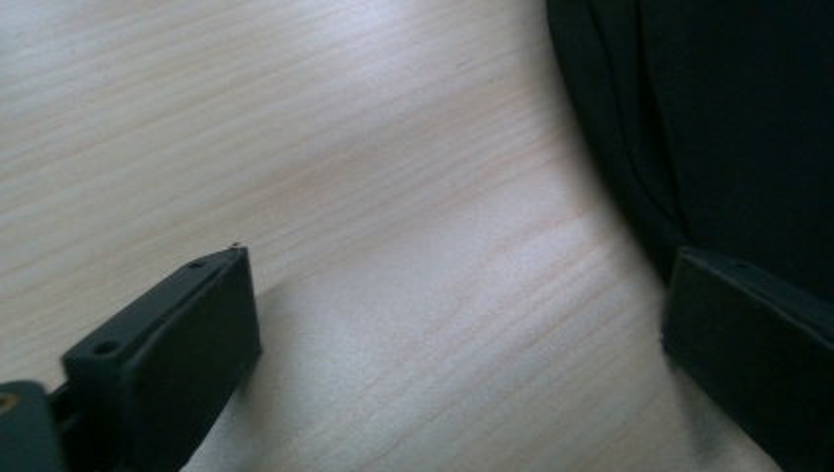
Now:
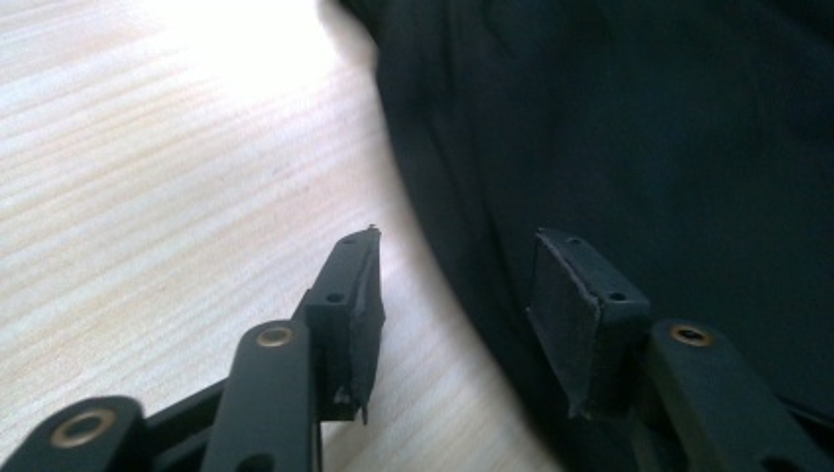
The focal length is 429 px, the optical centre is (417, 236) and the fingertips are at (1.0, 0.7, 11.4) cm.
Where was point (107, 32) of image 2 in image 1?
out of view
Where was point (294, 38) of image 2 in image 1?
out of view
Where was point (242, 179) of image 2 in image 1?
[428, 70]
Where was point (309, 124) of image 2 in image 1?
[491, 25]
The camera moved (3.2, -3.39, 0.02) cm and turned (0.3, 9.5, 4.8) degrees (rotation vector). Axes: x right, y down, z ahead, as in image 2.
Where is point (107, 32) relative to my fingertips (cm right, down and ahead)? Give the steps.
Same point in image 1: out of view, so can't triangulate
Depth by eye ~ 15.6 cm
Right of the camera ~ -11.4 cm
Down from the camera ~ -7.5 cm
From the fingertips = (right, down, depth) - fingertips = (-11.4, -7.5, 15.6) - (1.0, 0.7, 11.4) = (-12.4, -8.2, 4.2) cm
Between the fingers? no
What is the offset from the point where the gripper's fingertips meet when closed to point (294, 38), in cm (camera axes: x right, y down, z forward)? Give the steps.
Same point in image 1: out of view, so can't triangulate
Depth by eye ~ 16.7 cm
Right of the camera = (x - centre x) * depth / focal length = (294 - 417) * 16.7 / 429 = -4.8 cm
Down from the camera = (y - centre y) * depth / focal length = (38 - 236) * 16.7 / 429 = -7.7 cm
From the fingertips = (right, down, depth) - fingertips = (-4.8, -7.7, 16.7) - (1.0, 0.7, 11.4) = (-5.8, -8.4, 5.3) cm
Between the fingers? no
